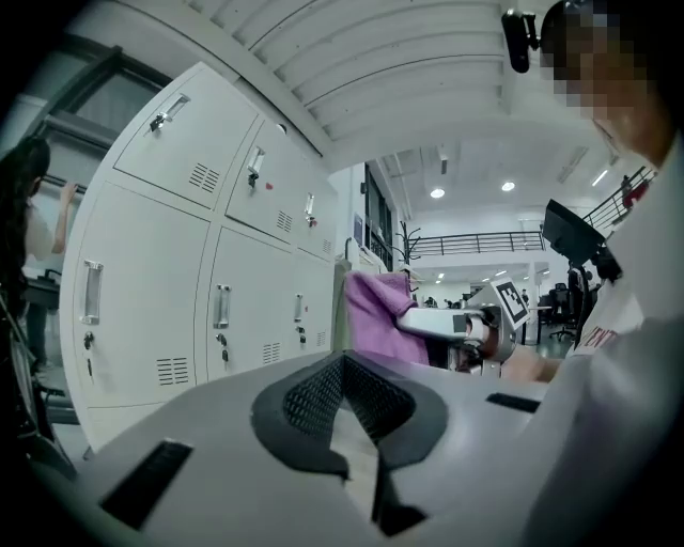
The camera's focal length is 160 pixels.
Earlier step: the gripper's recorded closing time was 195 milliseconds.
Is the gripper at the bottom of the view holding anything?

No, nothing visible.

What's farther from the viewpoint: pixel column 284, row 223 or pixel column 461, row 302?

Pixel column 284, row 223.

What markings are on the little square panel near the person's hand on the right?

It has a black-and-white blocky pattern, like a printed marker.

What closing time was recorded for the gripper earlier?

The recorded closing time was 195 milliseconds.

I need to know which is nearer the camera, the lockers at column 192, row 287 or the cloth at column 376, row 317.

The cloth.

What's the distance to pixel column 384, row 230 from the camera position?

499.8 cm.

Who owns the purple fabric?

Can't tell from the photo.

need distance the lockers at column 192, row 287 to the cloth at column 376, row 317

39.1 cm.

